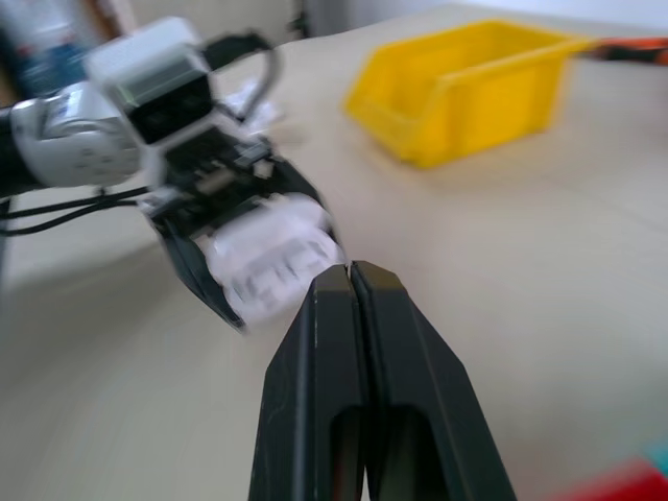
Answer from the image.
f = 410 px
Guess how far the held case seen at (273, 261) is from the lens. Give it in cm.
Its depth is about 17.0 centimetres.

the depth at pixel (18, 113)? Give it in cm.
I'd say 25.3 centimetres.

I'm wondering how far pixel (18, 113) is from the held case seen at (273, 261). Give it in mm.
~211 millimetres

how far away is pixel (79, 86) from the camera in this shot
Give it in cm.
Roughly 26.6 centimetres from the viewpoint.

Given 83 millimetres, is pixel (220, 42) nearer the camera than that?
No

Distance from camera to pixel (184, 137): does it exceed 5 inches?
Yes

